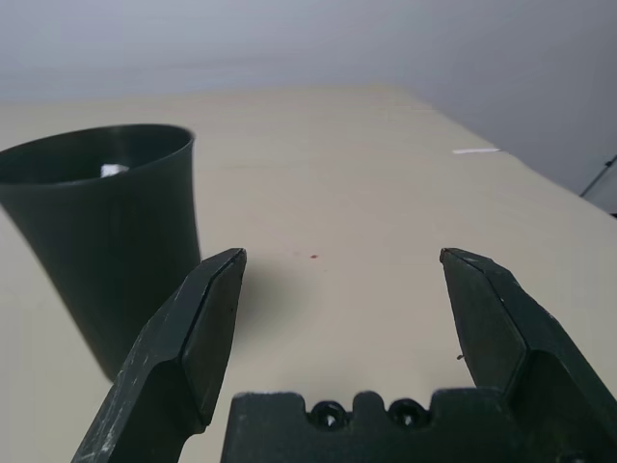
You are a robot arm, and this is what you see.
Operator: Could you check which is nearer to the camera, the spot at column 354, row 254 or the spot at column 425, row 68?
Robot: The spot at column 354, row 254
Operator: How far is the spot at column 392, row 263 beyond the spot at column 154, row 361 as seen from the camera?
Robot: 20.3 centimeters
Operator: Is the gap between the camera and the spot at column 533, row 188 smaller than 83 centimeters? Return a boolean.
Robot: True
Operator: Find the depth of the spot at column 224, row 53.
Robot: 118.0 centimeters
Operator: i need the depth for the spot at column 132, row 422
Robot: 6.9 centimeters
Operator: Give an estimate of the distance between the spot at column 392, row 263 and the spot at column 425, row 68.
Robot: 120.7 centimeters
